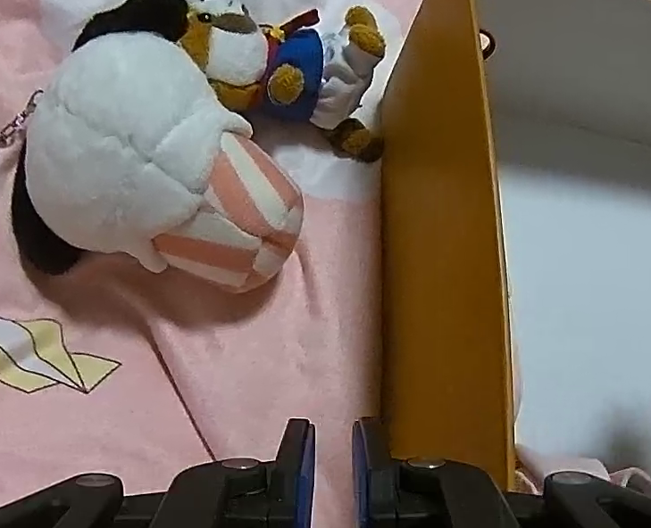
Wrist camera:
Depth to point <534, 326>, please. 30.2 cm.
Are the camera and point <44, 507> more than 4 cm apart? Return a boolean. True
Tell me how far into the scene point <316, 258> sits, measured from the camera. 29.5 cm.
